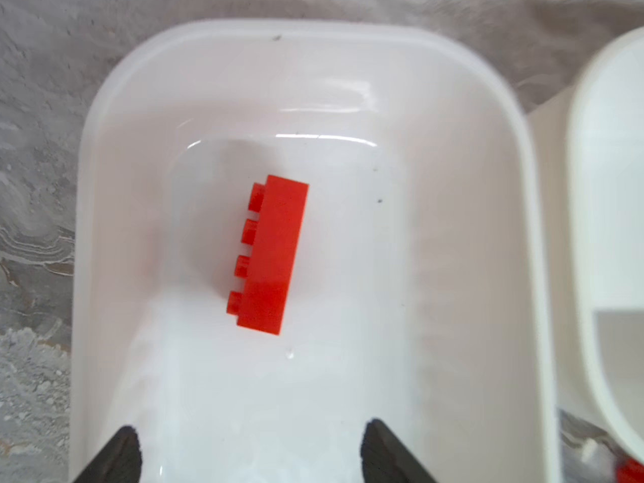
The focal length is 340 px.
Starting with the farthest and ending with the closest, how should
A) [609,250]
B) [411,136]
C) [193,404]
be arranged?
[609,250]
[411,136]
[193,404]

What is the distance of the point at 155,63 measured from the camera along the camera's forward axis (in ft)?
0.366

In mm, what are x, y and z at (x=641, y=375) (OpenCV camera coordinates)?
(169, 69, 227)

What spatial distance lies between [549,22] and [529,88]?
0.139 ft

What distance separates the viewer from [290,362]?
0.570 ft

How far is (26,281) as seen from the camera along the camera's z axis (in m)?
0.142

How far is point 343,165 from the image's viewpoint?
7.51 inches

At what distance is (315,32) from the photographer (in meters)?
0.128

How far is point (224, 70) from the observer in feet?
0.426

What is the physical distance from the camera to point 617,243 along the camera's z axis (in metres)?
0.233

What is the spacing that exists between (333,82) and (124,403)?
152 mm

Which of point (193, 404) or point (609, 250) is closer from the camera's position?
point (193, 404)

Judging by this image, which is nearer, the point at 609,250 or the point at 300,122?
the point at 300,122

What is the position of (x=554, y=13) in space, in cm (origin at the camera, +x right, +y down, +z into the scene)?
(13.5, -12.8, 24.2)

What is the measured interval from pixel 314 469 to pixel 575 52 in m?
0.271

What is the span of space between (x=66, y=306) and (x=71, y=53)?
12.7 centimetres

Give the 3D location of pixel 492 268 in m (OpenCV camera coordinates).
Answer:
(0.065, 0.011, 0.153)

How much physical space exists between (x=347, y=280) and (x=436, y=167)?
6.7cm

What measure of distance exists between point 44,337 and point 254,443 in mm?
117

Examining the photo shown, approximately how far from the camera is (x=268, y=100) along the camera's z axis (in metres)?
0.152

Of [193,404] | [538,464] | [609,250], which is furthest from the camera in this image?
[609,250]

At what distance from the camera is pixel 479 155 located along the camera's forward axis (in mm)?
156
